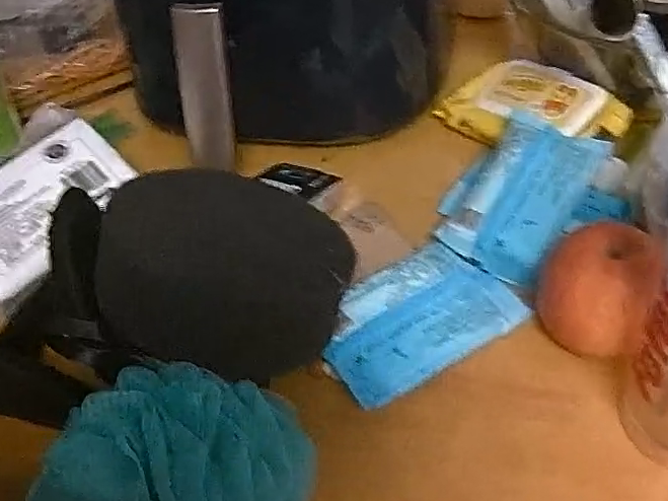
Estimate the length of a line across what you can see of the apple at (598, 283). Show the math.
Actual size ~ 7.6 cm
Edges: (575, 353), (619, 222)
Size in pixels = sqrt((619 - 575)**2 + (353 - 222)**2) = 138 px
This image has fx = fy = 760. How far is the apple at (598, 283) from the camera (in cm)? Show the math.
Distance from the camera = focal length * actual size / size in pixels = 760 * 7.6 / 138 = 41.9 cm
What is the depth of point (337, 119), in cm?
53.0
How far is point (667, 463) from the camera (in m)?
0.363
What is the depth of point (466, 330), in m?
0.420
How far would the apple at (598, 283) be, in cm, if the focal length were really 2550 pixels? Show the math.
Distance from the camera = focal length * actual size / size in pixels = 2550 * 7.6 / 138 = 140.4 cm
